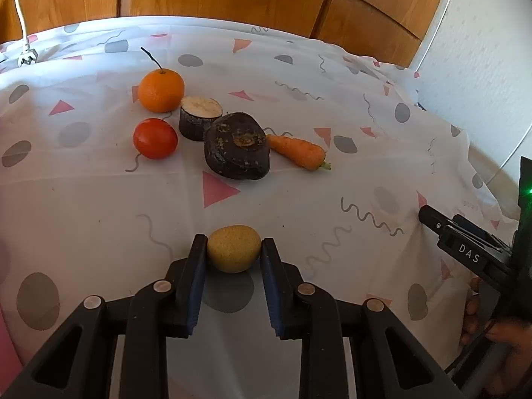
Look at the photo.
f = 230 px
Operator: Would the left-right distance between the tomato at (x=154, y=138) and the carrot start shrinking if the tomato at (x=154, y=138) rolled toward the left of the picture? Answer in JSON.
Robot: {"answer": "no"}
Operator: If this picture were rotated 90 degrees clockwise, which of the small yellow fruit at (x=233, y=247) or the orange at (x=162, y=86) would be further left? Answer in JSON.
Robot: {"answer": "the small yellow fruit"}
Operator: Which direction, left or right from the camera's perspective, does the carrot travel if someone pushes it directly toward the orange at (x=162, y=86)? Answer in JSON.
Robot: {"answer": "left"}
Operator: To back away from the orange at (x=162, y=86), should the gripper move toward the right or left side of the image? Answer in JSON.
Robot: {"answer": "right"}
Operator: After a quarter turn to the left, which edge would the tomato at (x=154, y=138) be closer to, the top or bottom? Answer in JSON.
Robot: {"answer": "bottom"}
Operator: If the carrot gets picked up only if it is not closer to the camera than the small yellow fruit at (x=233, y=247), does the carrot get picked up? Answer in JSON.
Robot: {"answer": "yes"}
